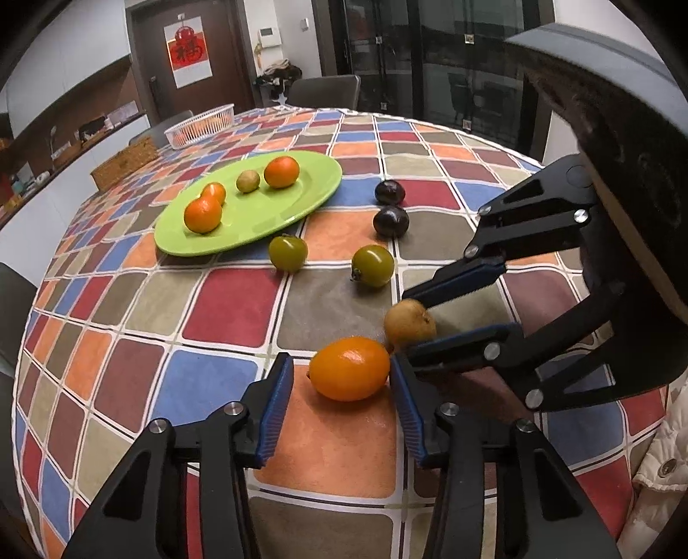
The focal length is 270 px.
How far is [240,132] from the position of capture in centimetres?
58.8

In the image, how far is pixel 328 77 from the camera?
62.3 centimetres

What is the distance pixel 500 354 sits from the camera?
0.293 ft

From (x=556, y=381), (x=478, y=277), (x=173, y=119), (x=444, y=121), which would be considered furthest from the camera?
(x=444, y=121)

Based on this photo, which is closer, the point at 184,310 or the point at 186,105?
the point at 184,310

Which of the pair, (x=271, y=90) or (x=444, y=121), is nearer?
(x=444, y=121)

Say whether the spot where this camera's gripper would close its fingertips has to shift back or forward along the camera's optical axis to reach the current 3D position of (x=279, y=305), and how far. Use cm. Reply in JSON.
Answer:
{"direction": "forward", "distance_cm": 3.9}

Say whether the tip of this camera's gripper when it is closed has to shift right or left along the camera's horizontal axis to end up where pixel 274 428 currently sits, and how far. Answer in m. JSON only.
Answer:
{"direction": "left", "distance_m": 0.023}

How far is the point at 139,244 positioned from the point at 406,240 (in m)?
0.31

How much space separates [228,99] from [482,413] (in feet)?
8.60

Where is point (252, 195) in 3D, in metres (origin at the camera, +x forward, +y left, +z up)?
(0.276, 0.102, 0.111)

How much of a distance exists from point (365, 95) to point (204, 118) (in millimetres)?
1423

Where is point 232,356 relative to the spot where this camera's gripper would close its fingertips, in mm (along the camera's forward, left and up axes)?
(17, 65, -4)

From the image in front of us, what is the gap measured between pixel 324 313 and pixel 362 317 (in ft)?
0.08

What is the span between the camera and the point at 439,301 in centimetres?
13.4

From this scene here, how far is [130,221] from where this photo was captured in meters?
0.32

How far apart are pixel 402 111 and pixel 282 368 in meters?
1.80

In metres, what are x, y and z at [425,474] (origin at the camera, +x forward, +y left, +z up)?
(0.095, -0.038, -0.082)

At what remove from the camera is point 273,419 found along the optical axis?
3.12 inches

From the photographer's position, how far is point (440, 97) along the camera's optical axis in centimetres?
107.6

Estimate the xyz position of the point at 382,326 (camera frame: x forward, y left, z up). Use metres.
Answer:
(0.152, -0.024, -0.020)

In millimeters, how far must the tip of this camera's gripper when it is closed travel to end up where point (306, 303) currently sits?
52

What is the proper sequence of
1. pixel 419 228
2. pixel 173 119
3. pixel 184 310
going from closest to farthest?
pixel 184 310 → pixel 419 228 → pixel 173 119

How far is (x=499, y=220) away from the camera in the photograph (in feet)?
0.39

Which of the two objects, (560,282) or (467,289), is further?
(560,282)

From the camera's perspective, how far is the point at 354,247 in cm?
20.0

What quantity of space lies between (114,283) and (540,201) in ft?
1.22
